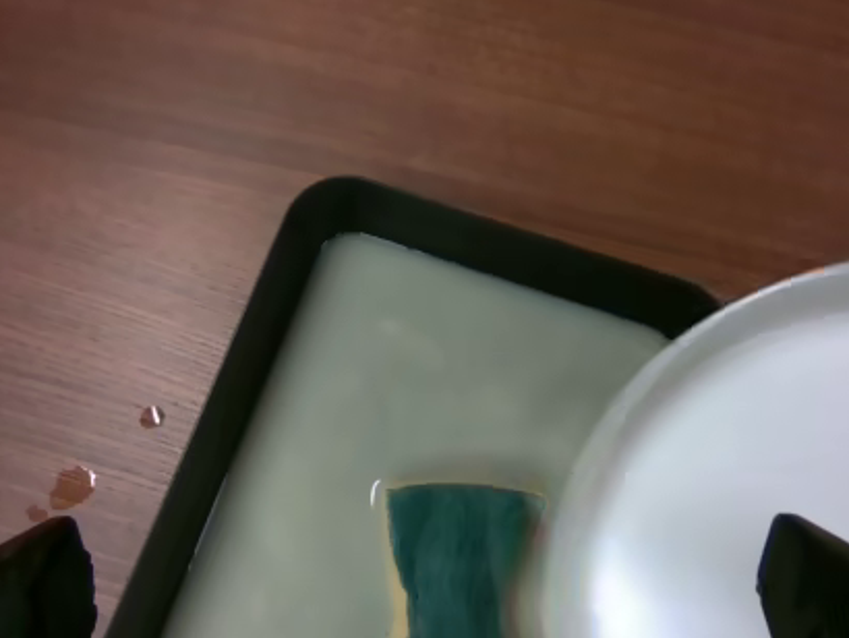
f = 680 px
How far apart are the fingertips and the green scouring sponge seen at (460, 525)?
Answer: 15.8cm.
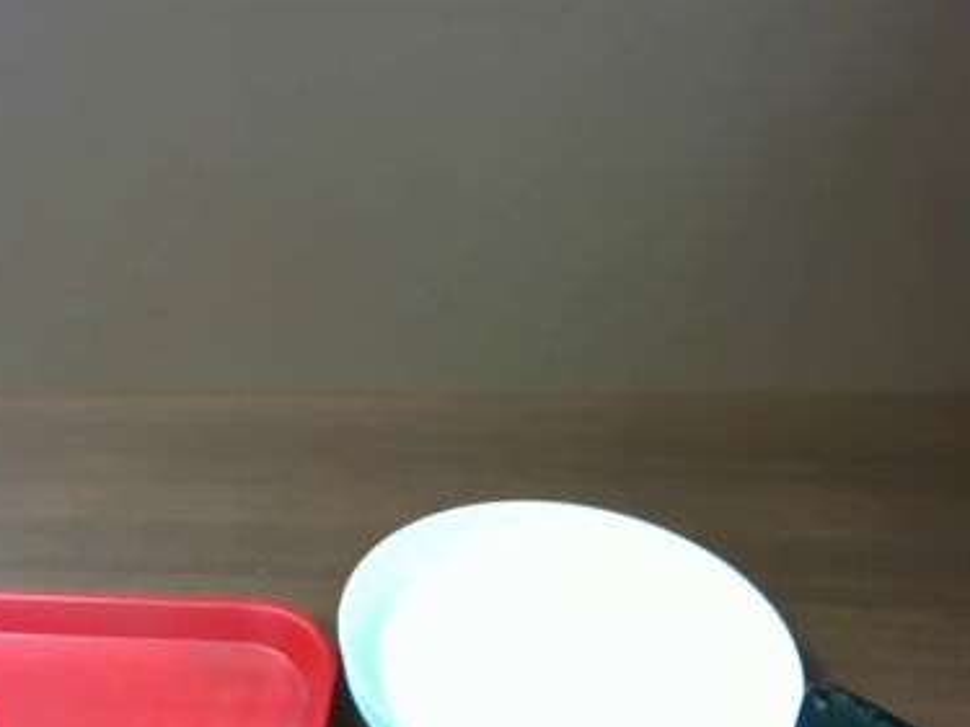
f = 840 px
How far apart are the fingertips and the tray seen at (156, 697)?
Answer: 29.0cm.
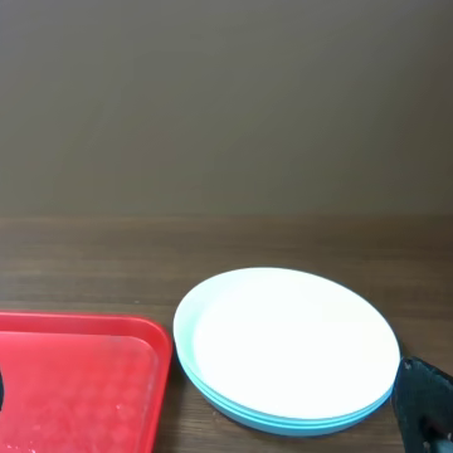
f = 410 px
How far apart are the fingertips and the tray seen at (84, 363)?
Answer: 29.0cm.
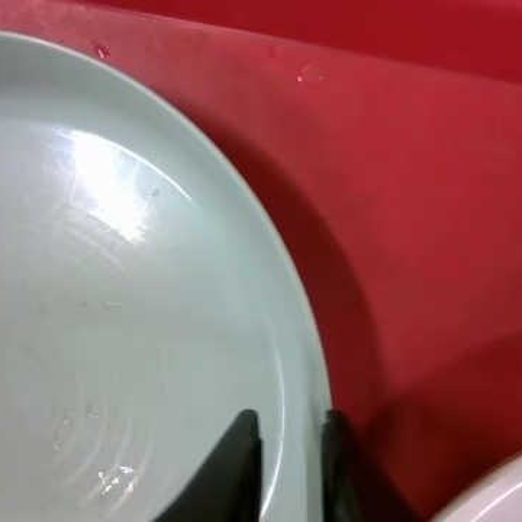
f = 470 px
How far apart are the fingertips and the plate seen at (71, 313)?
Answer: 7.2cm.
